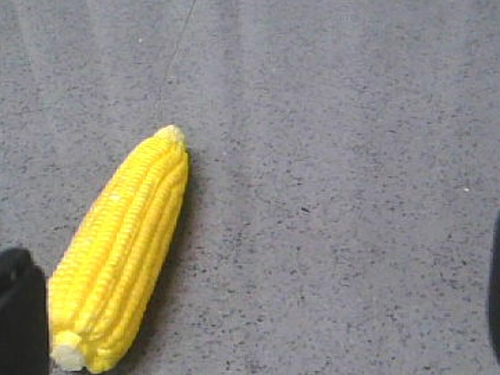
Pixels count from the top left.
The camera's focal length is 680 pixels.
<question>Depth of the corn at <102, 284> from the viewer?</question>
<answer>The corn at <102, 284> sits about 33.3 cm away.</answer>
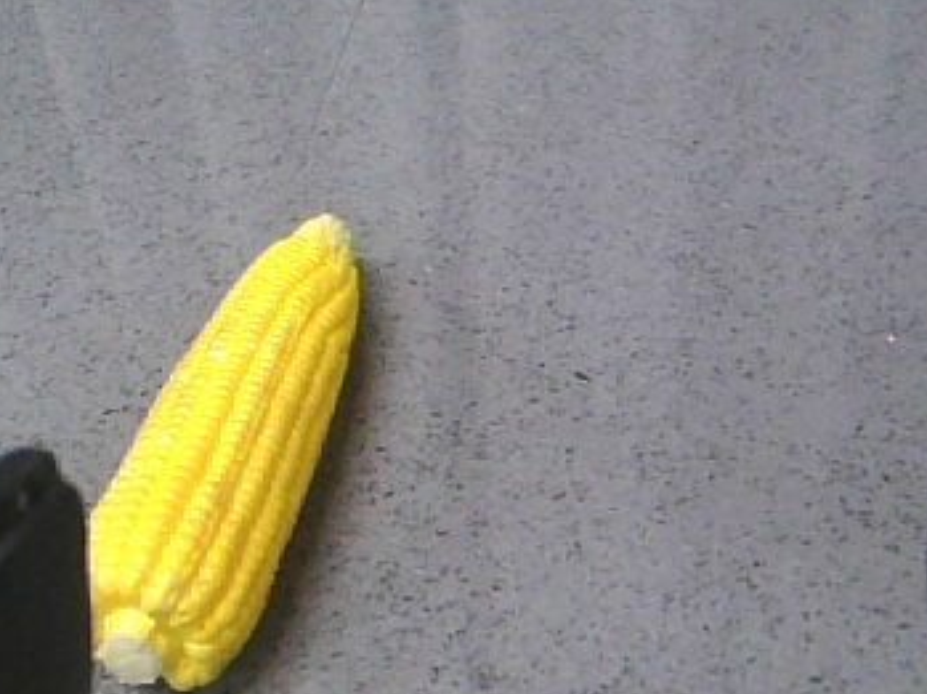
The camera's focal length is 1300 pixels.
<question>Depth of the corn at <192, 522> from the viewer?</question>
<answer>The corn at <192, 522> sits about 33.0 cm away.</answer>
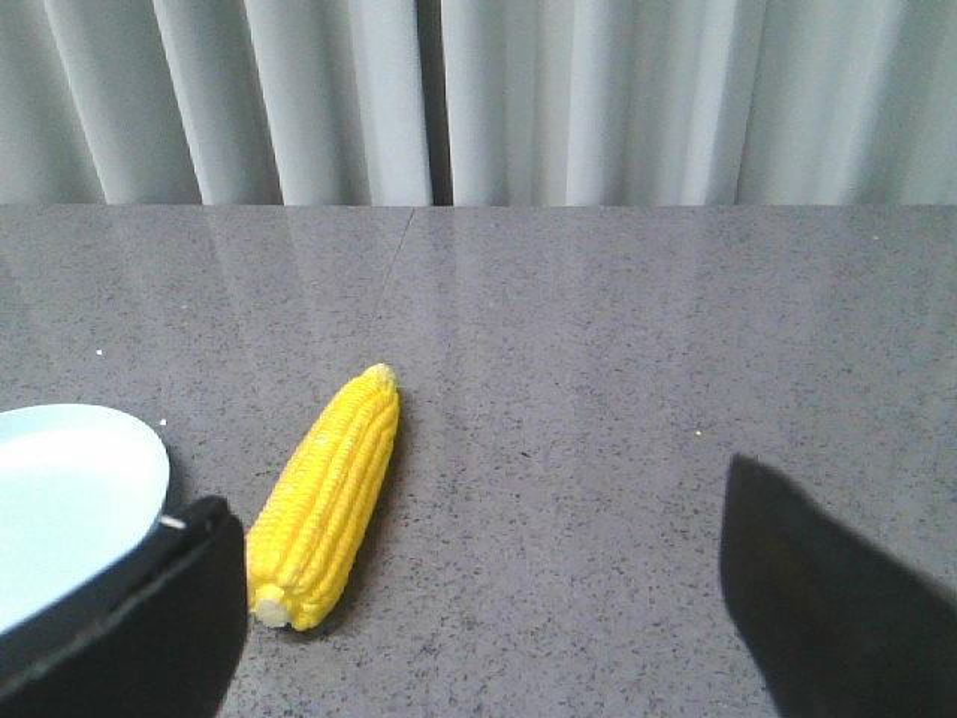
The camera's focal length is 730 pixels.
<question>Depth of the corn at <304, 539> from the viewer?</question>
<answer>The corn at <304, 539> sits about 33.1 cm away.</answer>
